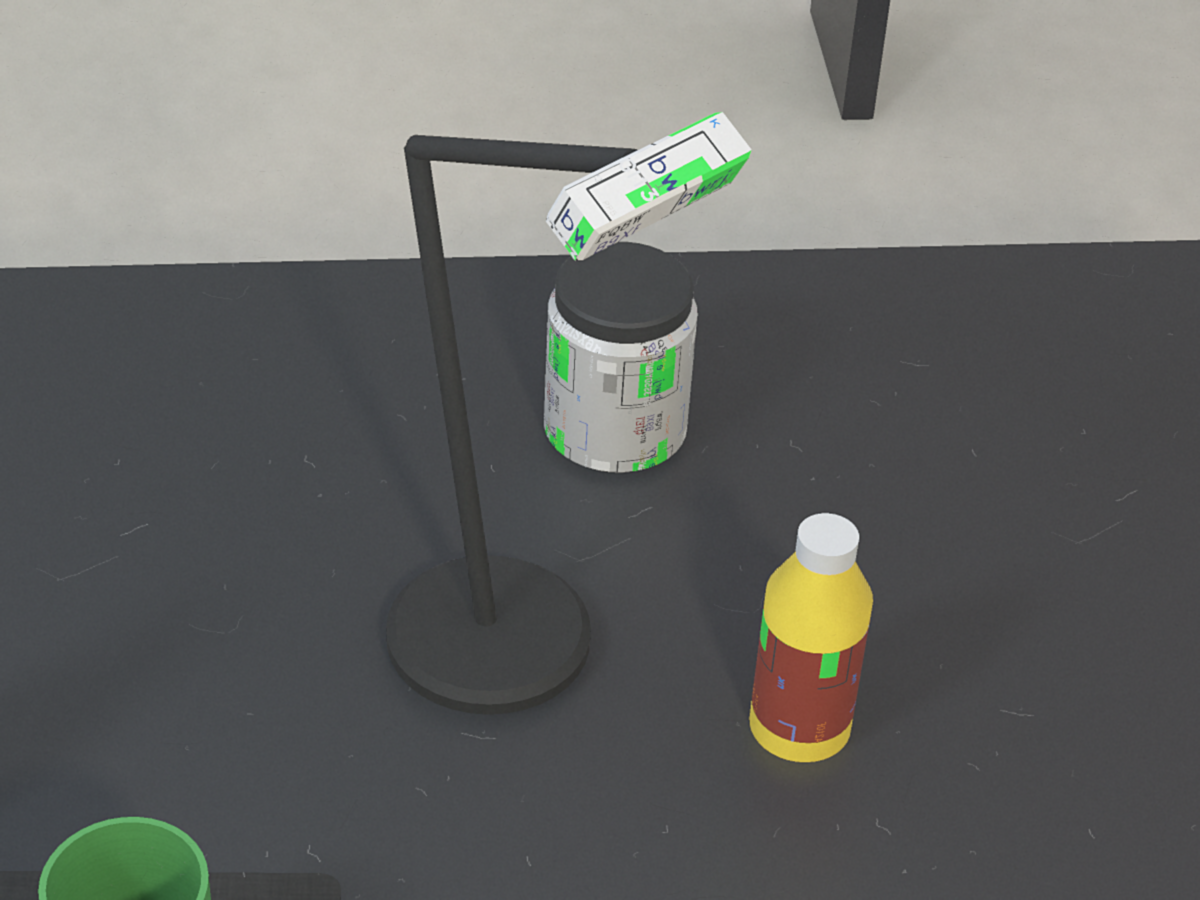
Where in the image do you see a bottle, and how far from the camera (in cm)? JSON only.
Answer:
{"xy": [812, 644], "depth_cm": 121.2}

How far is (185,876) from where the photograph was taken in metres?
1.091

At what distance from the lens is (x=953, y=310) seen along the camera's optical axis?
5.111 feet

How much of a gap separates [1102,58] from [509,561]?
178.9 cm

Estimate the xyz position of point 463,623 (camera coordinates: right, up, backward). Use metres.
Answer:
(-0.074, -0.094, -1.310)

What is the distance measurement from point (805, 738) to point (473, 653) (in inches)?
7.17

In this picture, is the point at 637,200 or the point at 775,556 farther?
the point at 775,556

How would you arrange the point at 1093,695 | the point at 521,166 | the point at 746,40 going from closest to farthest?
the point at 521,166, the point at 1093,695, the point at 746,40

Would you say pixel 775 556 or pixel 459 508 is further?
pixel 775 556

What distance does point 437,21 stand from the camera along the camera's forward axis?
9.577 ft

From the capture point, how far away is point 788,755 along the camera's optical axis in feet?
4.169

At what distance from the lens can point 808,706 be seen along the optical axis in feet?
4.078

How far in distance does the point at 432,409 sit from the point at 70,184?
1301 mm

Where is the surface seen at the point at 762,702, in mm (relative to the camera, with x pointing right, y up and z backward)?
(84, -131, -1261)

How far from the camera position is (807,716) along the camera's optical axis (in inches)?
49.14

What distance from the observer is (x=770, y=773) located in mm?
1266

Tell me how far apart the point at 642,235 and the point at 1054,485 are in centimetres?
123.2

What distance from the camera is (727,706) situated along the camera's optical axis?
1299 mm
